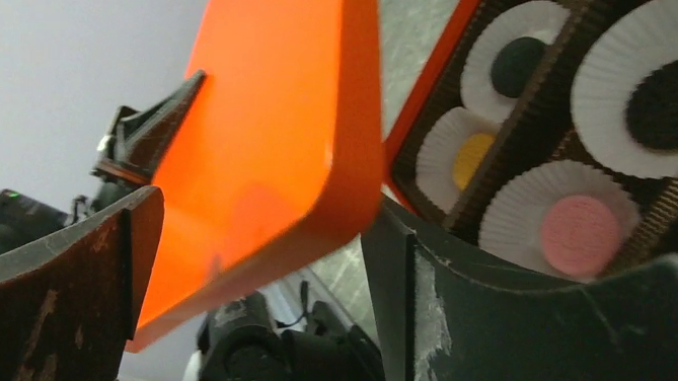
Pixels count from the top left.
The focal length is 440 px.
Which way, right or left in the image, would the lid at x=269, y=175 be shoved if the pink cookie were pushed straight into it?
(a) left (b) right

a

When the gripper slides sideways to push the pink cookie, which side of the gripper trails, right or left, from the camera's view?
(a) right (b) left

b

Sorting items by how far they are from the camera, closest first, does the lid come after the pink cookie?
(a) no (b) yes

a

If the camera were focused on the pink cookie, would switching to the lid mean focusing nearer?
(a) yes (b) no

a

